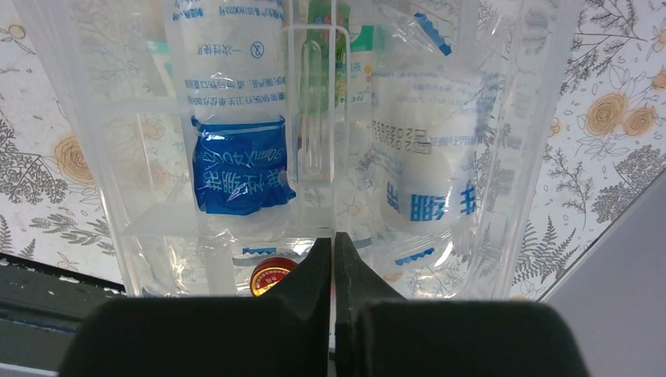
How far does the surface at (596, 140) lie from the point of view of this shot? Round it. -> about 32 cm
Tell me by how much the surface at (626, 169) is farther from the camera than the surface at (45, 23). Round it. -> about 13 cm
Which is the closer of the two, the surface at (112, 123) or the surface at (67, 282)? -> the surface at (112, 123)
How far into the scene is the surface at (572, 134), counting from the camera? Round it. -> about 31 cm
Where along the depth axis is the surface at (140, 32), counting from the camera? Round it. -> about 22 cm
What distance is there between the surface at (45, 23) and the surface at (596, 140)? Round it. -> about 45 cm
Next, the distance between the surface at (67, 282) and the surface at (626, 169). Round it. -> about 55 cm
